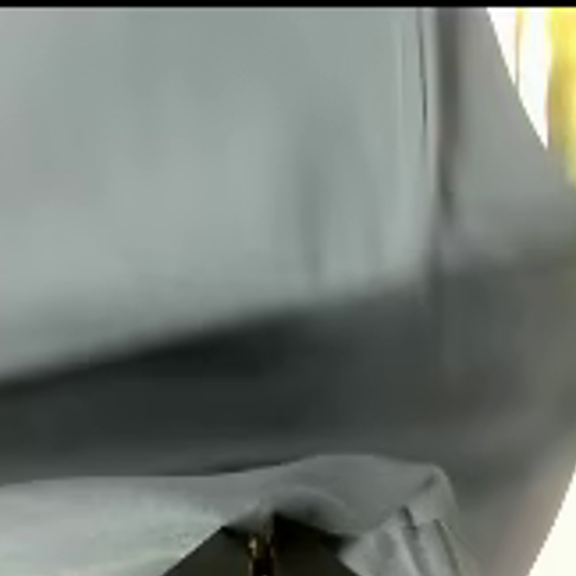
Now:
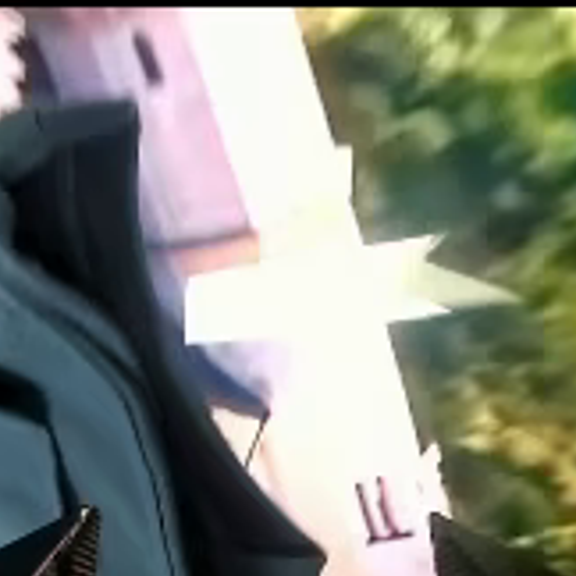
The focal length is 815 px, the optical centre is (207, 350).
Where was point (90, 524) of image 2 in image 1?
on the gripper
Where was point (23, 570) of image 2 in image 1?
on the gripper
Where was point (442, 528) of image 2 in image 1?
on the gripper
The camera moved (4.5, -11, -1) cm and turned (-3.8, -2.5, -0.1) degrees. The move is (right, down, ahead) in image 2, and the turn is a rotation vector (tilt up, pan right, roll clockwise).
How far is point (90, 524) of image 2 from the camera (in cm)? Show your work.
Same point in image 1: it moves with the camera, so can't triangulate
Depth ≈ 18.9 cm
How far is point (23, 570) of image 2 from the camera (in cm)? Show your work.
Same point in image 1: it moves with the camera, so can't triangulate
Depth ≈ 15.2 cm
